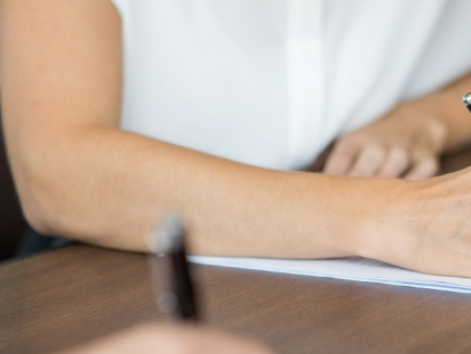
1. Estimate the distance from the camera to the dark pen barrel near (173,270).
28.3 inches.
2. Estimate depth: pixel (19,65).
46.5 inches.
3. Distance of pixel (149,151) from the lens?
45.3 inches.
4. how far the dark pen barrel near (173,270) from pixel (19,65)
19.7 inches.
5. Is the camera more than 30 inches away from pixel (101,47)?
Yes.
6. Pixel (304,201) — depth?
44.0 inches.
7. Estimate the true distance between pixel (149,151) and pixel (101,47).
3.7 inches.
